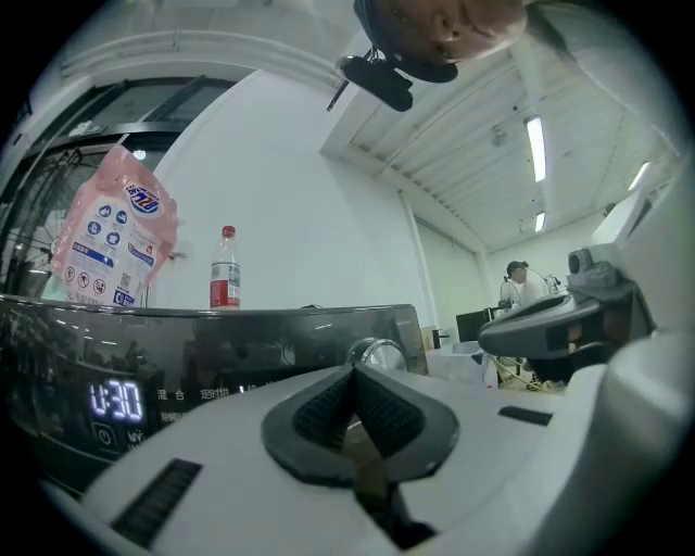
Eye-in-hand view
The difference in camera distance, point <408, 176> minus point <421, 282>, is 1.0 feet.
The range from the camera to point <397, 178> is 6.0 feet.
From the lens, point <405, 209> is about 6.1 feet away.
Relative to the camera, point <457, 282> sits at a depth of 8.7 feet.
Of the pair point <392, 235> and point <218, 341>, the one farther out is point <392, 235>.
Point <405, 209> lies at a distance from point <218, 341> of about 7.1 feet.
